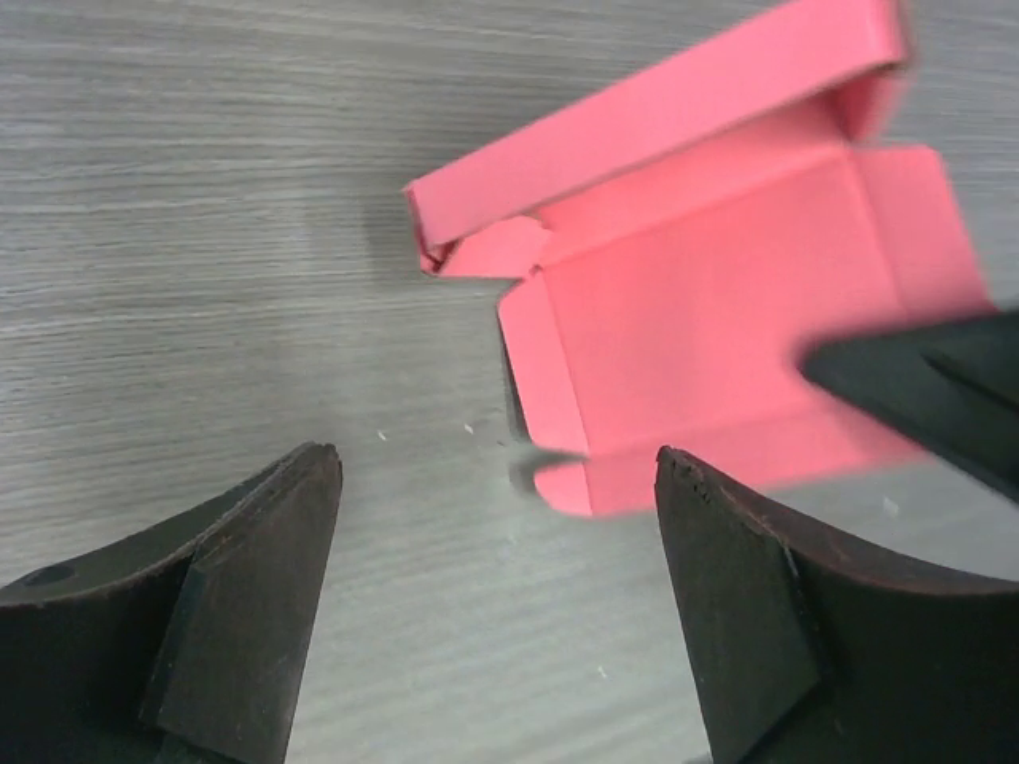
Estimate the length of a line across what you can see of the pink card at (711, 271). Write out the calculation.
Physical size: about 15.6 cm
Endpoints: (503, 335), (952, 197)
Size in the image = sqrt((952 - 503)^2 + (335 - 197)^2) = 470 px
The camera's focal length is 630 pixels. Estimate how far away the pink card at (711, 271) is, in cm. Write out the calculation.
Depth = focal length * physical size / size in the image = 630 * 15.6 / 470 = 20.9 cm
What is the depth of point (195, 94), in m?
0.210
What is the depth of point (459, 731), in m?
0.247
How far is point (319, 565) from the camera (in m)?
0.131
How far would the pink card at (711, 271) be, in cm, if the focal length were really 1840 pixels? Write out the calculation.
Depth = focal length * physical size / size in the image = 1840 * 15.6 / 470 = 61.1 cm
